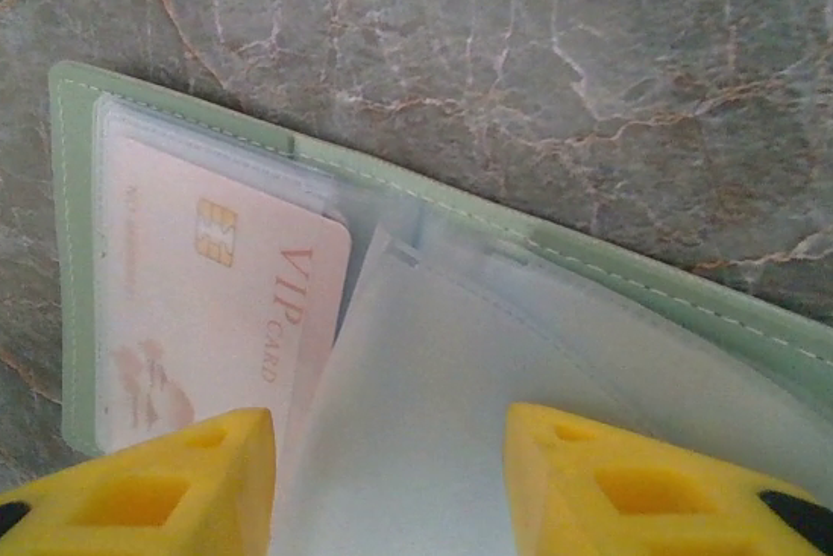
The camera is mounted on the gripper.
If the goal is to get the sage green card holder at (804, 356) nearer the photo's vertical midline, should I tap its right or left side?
Right
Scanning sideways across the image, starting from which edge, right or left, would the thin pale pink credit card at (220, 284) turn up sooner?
Left
